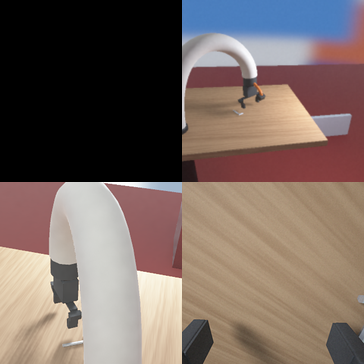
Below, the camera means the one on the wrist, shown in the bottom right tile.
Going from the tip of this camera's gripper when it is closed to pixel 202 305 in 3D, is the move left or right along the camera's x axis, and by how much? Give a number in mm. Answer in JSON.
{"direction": "left", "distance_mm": 61}

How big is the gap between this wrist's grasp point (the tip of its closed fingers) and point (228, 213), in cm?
8.9

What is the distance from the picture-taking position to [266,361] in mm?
132

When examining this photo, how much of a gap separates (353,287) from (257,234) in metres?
0.087

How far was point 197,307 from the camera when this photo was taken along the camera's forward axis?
0.102 m

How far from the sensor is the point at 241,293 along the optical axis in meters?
0.096

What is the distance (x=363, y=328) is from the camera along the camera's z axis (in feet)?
0.354

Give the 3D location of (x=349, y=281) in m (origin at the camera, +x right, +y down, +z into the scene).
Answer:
(0.061, 0.007, 0.092)

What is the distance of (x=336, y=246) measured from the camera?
0.081 meters

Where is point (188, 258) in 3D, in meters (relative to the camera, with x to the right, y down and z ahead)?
(-0.063, -0.011, 0.084)

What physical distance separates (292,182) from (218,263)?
7.2cm

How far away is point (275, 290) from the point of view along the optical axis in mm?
95

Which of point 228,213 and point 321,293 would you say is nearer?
point 228,213

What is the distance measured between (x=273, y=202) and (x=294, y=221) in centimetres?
1.8

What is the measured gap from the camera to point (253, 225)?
0.248 ft

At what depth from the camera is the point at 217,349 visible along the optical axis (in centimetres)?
12.4

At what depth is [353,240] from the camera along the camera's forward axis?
7.9 centimetres

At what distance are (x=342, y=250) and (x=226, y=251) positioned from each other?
0.084 m

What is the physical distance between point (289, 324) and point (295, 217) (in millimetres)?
92

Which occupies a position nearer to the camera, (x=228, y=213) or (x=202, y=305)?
(x=228, y=213)

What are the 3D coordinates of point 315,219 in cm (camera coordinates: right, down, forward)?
(2.7, -3.5, 7.4)

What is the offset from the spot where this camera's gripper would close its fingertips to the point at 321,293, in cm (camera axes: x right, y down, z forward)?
(4.3, -2.9, 0.9)

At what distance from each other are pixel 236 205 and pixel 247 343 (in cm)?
12.7
